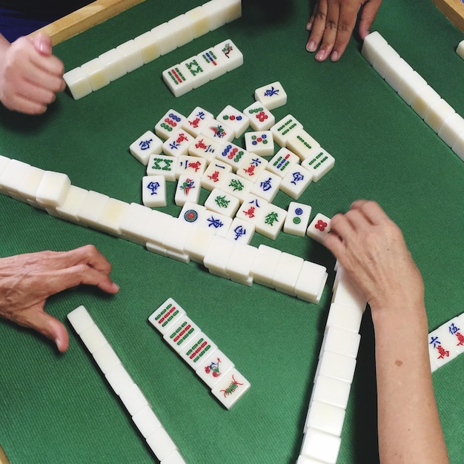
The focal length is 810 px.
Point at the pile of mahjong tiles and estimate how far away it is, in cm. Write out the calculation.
Location: (233, 164)
Edges: (131, 152), (333, 165)
Apparent size = √((333 - 131)² + (165 - 152)²) = 202 px
Real size ≈ 25.1 cm
Distance = focal length · real size / apparent size = 810 · 25.1 / 202 = 100.6 cm
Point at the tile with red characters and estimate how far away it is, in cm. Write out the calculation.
Location: (214, 368)
Edges: (202, 380), (225, 356)
Apparent size = √((225 - 202)² + (380 - 356)²) = 33 px
Real size ≈ 3.7 cm
Distance = focal length · real size / apparent size = 810 · 3.7 / 33 = 90.8 cm
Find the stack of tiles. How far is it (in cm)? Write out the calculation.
Location: (125, 388)
Edges: (75, 309), (174, 463)
Apparent size = √((174 - 75)² + (463 - 309)²) = 183 px
Real size ≈ 20.1 cm
Distance = focal length · real size / apparent size = 810 · 20.1 / 183 = 89.0 cm
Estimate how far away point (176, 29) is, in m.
1.074
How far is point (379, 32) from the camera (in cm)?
109.9
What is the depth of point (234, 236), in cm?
96.6
